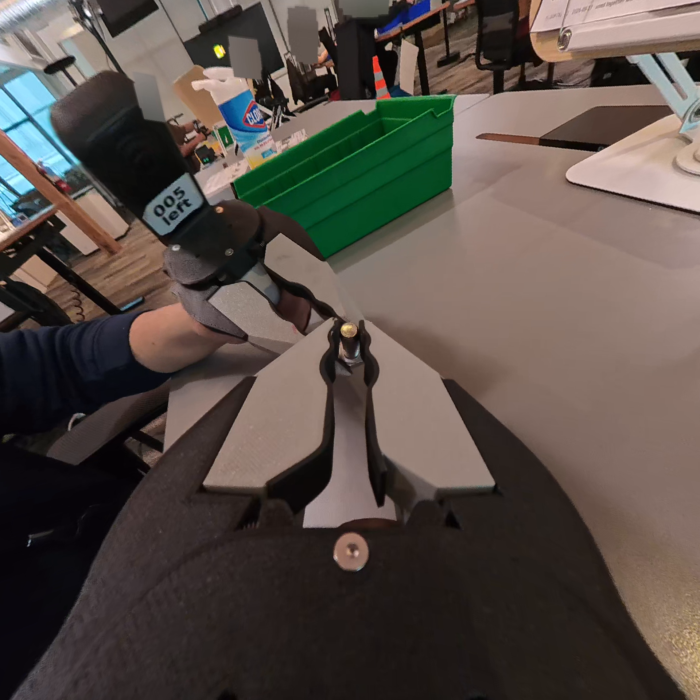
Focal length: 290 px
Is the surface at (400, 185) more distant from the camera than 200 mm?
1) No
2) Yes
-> 2)
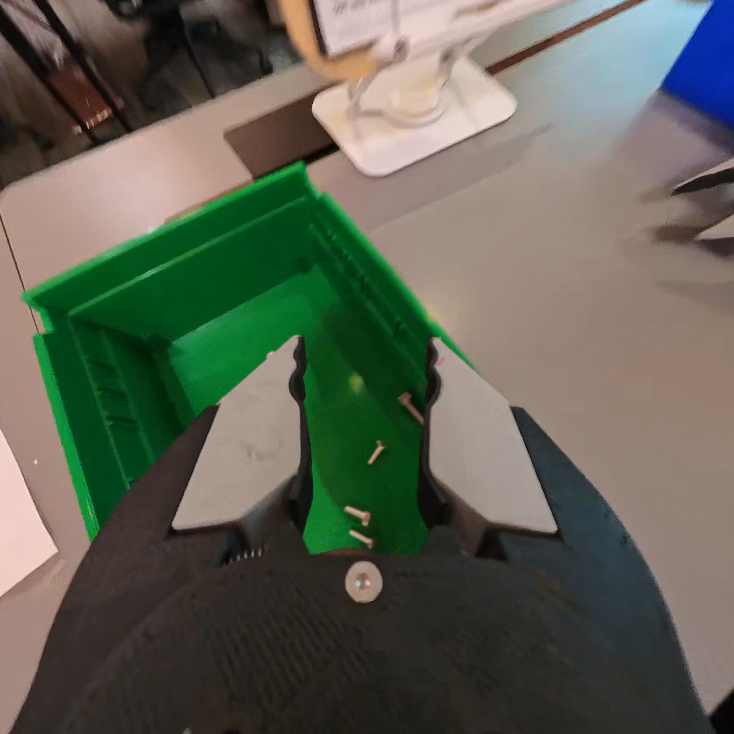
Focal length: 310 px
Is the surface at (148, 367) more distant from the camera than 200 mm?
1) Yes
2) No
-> 1)
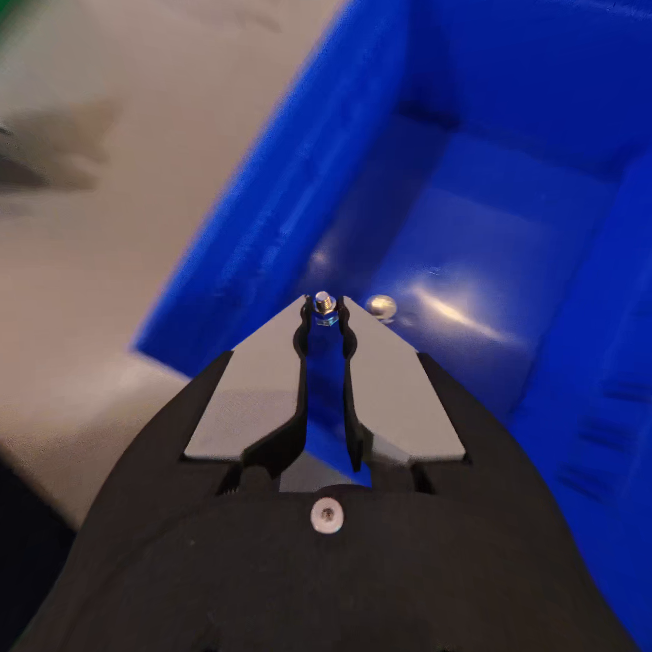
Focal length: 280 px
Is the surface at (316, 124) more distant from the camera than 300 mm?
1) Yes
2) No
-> 2)
